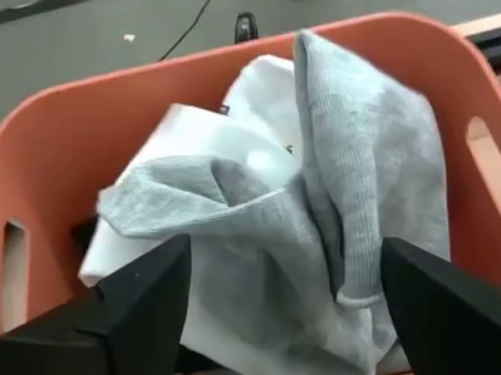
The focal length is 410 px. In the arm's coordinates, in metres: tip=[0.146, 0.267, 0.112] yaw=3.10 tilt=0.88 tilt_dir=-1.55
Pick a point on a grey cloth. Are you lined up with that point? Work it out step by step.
Grey cloth: pixel (349, 177)
Going straight down, the gripper lands at: (288, 291)
Gap right in the picture: about 0.017 m
Gap up in the picture: about 0.020 m
Picture right, in the arm's axes = (cos(yaw), sin(yaw)) = (cos(3.10), sin(3.10)) = (-0.999, 0.042)
Picture up, in the arm's axes = (-sin(yaw), cos(yaw)) = (-0.042, -0.999)
Move = gap right * picture right + gap up * picture up = 0.017 * (-0.999, 0.042) + 0.020 * (-0.042, -0.999) = (-0.018, -0.019) m
Target = tip + move = (0.146, 0.267) + (-0.018, -0.019) = (0.128, 0.248) m
Length of the move = sqrt((-0.018)^2 + (-0.019)^2) = 0.026 m
Lined up (within 0.02 m)? 0.026 >= 0.02, so no
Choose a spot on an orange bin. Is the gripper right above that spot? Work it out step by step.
Orange bin: pixel (34, 151)
Going straight down, the gripper lands at: (288, 291)
Gap right in the picture: about -0.106 m
Gap up in the picture: about 0.064 m
Picture right, in the arm's axes = (cos(yaw), sin(yaw)) = (cos(3.10), sin(3.10)) = (-0.999, 0.042)
Picture up, in the arm's axes = (-sin(yaw), cos(yaw)) = (-0.042, -0.999)
Move = gap right * picture right + gap up * picture up = -0.106 * (-0.999, 0.042) + 0.064 * (-0.042, -0.999) = (0.103, -0.068) m
Target = tip + move = (0.146, 0.267) + (0.103, -0.068) = (0.249, 0.199) m
Length of the move = sqrt(0.103^2 + (-0.068)^2) = 0.123 m
Lined up (within 0.02 m)? 0.123 >= 0.02, so no
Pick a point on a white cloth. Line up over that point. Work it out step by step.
White cloth: pixel (185, 151)
Going straight down, the gripper lands at: (288, 291)
Gap right in the picture: about -0.037 m
Gap up in the picture: about 0.051 m
Picture right, in the arm's axes = (cos(yaw), sin(yaw)) = (cos(3.10), sin(3.10)) = (-0.999, 0.042)
Picture up, in the arm's axes = (-sin(yaw), cos(yaw)) = (-0.042, -0.999)
Move = gap right * picture right + gap up * picture up = -0.037 * (-0.999, 0.042) + 0.051 * (-0.042, -0.999) = (0.035, -0.053) m
Target = tip + move = (0.146, 0.267) + (0.035, -0.053) = (0.181, 0.214) m
Length of the move = sqrt(0.035^2 + (-0.053)^2) = 0.064 m
Lined up to begin with (within 0.02 m)? 0.064 >= 0.02, so no
